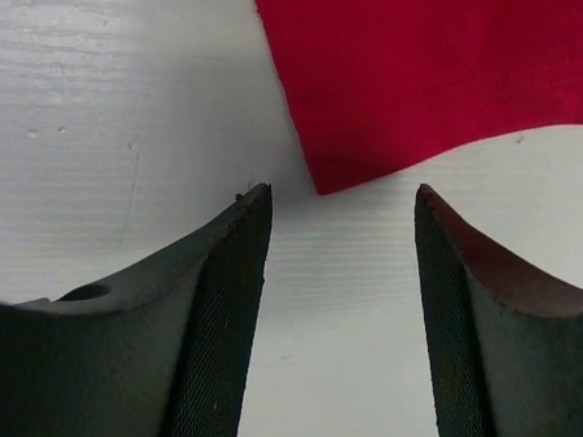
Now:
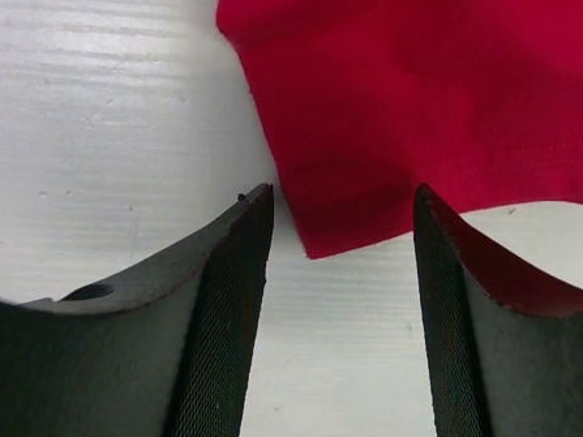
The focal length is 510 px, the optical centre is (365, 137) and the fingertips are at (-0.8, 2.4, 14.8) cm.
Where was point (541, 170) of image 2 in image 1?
[556, 89]
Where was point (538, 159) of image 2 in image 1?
[552, 78]
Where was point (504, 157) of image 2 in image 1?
[518, 77]
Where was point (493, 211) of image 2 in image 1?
[503, 139]
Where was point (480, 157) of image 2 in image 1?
[493, 78]
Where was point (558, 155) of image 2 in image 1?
[574, 72]
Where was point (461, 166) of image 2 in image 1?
[474, 89]
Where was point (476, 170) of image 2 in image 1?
[489, 93]
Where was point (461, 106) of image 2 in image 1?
[473, 26]
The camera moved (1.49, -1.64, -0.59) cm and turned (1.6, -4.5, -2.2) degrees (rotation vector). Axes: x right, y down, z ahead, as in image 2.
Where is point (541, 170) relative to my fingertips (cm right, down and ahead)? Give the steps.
Match in image 1: (556, 89)
Lens distortion: small
Corrected for the turn = (556, 89) rotated by (-1.6, 4.5, 2.2) degrees = (604, 110)
Parallax in x = 604 - 541 = 63 px
Pixels from centre = 604 - 365 = 239 px
Depth = (focal length × move right - pixels from centre × move ahead) / parallax = (510 × 1.49 - 239 × (-0.59)) / 63 = (759.9 - (-141.01)) / 63 = 900.91 / 63 = 14.3 cm
Right of the camera = (x - centre x) × depth / focal length = (541 - 365) × 14.3 / 510 = 4.9 cm
Down from the camera = (y - centre y) × depth / focal length = (170 - 137) × 14.3 / 510 = 0.9 cm
From the fingertips = (right, down, depth) - fingertips = (4.9, 0.9, 14.3) - (-0.8, 2.4, 14.8) = (5.7, -1.5, -0.5) cm
Between the fingers? no
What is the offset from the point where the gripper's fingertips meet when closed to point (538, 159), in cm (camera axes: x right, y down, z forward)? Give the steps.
Match in image 1: (552, 78)
Lens distortion: small
Corrected for the turn = (552, 78) rotated by (-1.6, 4.5, 2.2) degrees = (600, 99)
Parallax in x = 600 - 538 = 62 px
Pixels from centre = 600 - 365 = 235 px
Depth = (focal length × move right - pixels from centre × move ahead) / parallax = (510 × 1.49 - 235 × (-0.59)) / 62 = (759.9 - (-138.65)) / 62 = 898.55 / 62 = 14.5 cm
Right of the camera = (x - centre x) × depth / focal length = (538 - 365) × 14.5 / 510 = 4.9 cm
Down from the camera = (y - centre y) × depth / focal length = (159 - 137) × 14.5 / 510 = 0.6 cm
From the fingertips = (right, down, depth) - fingertips = (4.9, 0.6, 14.5) - (-0.8, 2.4, 14.8) = (5.7, -1.8, -0.3) cm
Between the fingers? no
